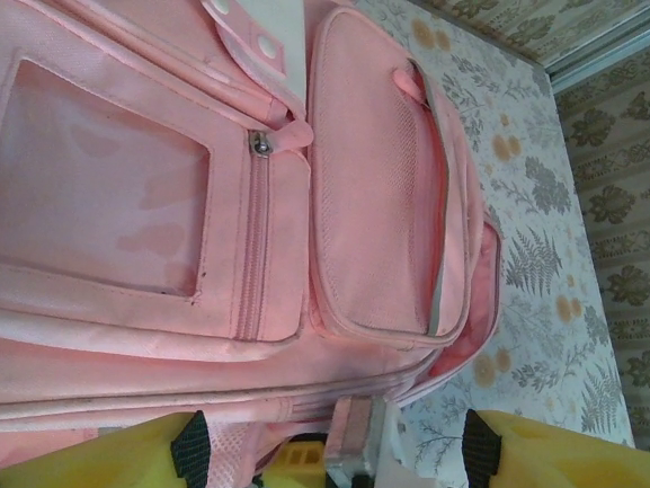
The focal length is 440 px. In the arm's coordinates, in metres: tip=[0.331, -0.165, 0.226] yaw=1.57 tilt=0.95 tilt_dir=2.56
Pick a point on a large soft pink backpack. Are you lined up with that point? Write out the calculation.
Large soft pink backpack: pixel (228, 222)
Going straight down, the gripper lands at: (183, 421)
Gap right in the image: about 0.011 m
Gap up in the image: about 0.084 m
Image right, in the arm's axes = (cos(yaw), sin(yaw)) = (cos(1.57), sin(1.57)) = (0.001, 1.000)
Image up, in the arm's axes = (-sin(yaw), cos(yaw)) = (-1.000, 0.001)
Move = gap right * image right + gap up * image up = 0.011 * (0.001, 1.000) + 0.084 * (-1.000, 0.001) = (-0.084, 0.011) m
Target = tip + move = (0.331, -0.165) + (-0.084, 0.011) = (0.247, -0.154) m
Distance to move = sqrt((-0.084)^2 + 0.011^2) = 0.085 m
Lined up (within 0.02 m)? 0.085 >= 0.02, so no
